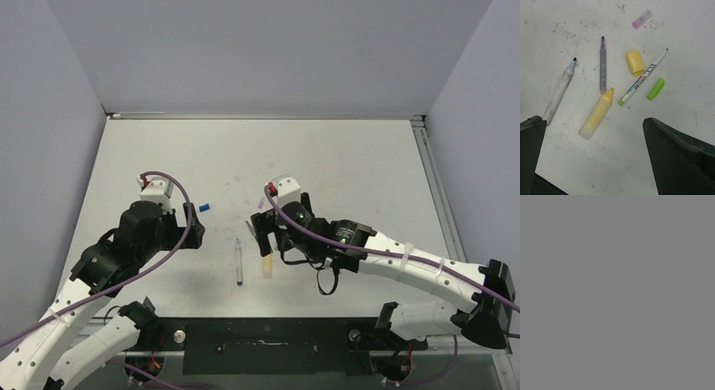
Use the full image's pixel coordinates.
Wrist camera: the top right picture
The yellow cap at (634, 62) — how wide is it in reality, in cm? About 2.6 centimeters.
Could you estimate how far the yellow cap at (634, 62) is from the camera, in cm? Estimated at 30.7 centimeters.
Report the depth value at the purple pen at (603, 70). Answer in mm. Maybe 319 millimeters.
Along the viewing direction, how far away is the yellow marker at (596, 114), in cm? Maybe 31.2 centimeters.
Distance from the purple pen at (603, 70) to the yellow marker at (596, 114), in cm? 8.0 centimeters or so.
